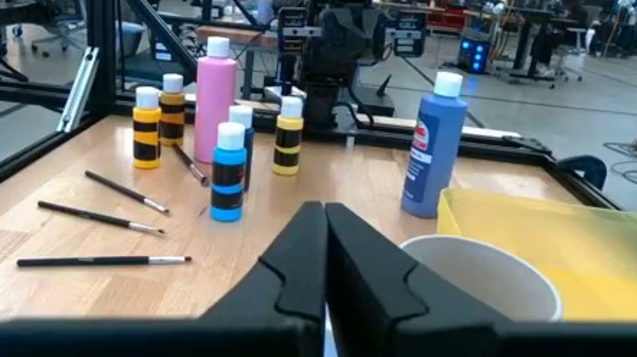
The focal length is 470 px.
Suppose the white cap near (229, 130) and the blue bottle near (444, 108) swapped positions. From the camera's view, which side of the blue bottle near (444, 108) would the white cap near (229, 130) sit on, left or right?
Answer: right
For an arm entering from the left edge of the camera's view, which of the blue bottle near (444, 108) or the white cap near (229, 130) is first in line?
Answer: the white cap
